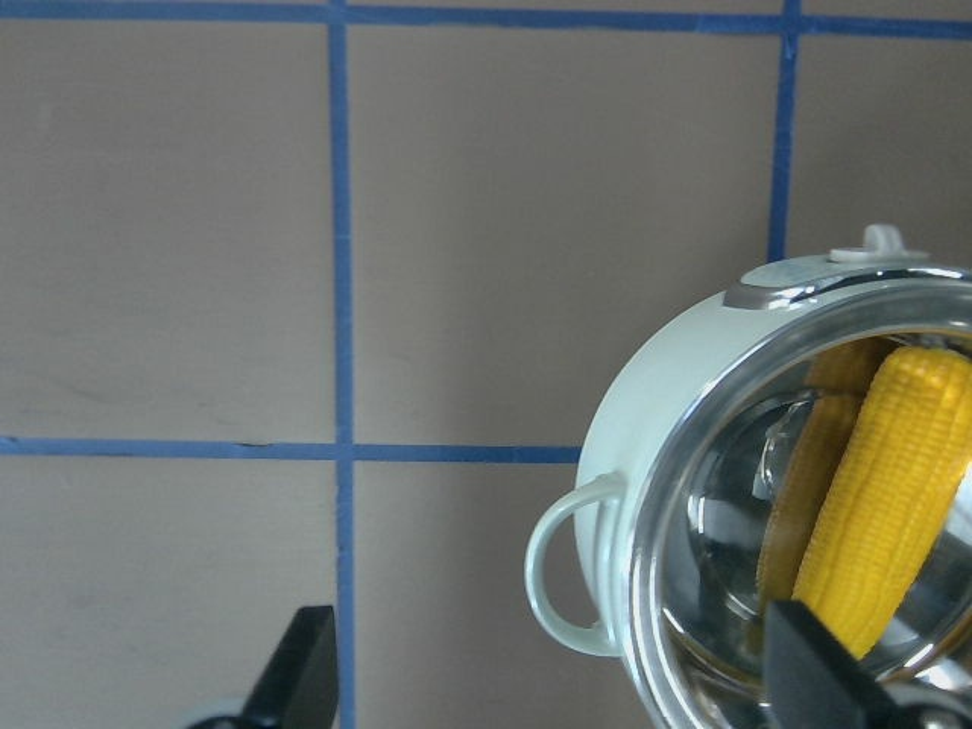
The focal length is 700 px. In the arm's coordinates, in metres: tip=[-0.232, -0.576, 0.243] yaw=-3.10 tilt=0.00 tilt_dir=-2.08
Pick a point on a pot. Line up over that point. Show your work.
Pot: at (684, 454)
Going straight down, the gripper lands at: (511, 424)
Gap right in the image ≈ 0.062 m
Gap up in the image ≈ 0.012 m (measured parallel to the ground, though from here the point appears below the landing spot)
Image right, in the arm's axes = (cos(yaw), sin(yaw)) = (cos(-3.10), sin(-3.10)) = (-0.999, -0.042)
Image up, in the arm's axes = (-sin(yaw), cos(yaw)) = (0.042, -0.999)
Move = gap right * image right + gap up * image up = 0.062 * (-0.999, -0.042) + 0.012 * (0.042, -0.999) = (-0.061, -0.015) m
Target = tip + move = (-0.232, -0.576) + (-0.061, -0.015) = (-0.293, -0.591) m
Distance to move = sqrt((-0.061)^2 + (-0.015)^2) = 0.063 m
Lined up before the move (within 0.02 m)? 0.063 >= 0.02, so no
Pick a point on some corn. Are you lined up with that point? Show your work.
Corn: at (902, 467)
Going straight down, the gripper lands at: (511, 424)
Gap right in the image ≈ 0.172 m
Gap up in the image ≈ -0.004 m
Image right, in the arm's axes = (cos(yaw), sin(yaw)) = (cos(-3.10), sin(-3.10)) = (-0.999, -0.042)
Image up, in the arm's axes = (-sin(yaw), cos(yaw)) = (0.042, -0.999)
Move = gap right * image right + gap up * image up = 0.172 * (-0.999, -0.042) + (-0.004) * (0.042, -0.999) = (-0.172, -0.003) m
Target = tip + move = (-0.232, -0.576) + (-0.172, -0.003) = (-0.404, -0.579) m
Distance to move = sqrt((-0.172)^2 + (-0.003)^2) = 0.172 m
Lined up (within 0.02 m)? 0.172 >= 0.02, so no
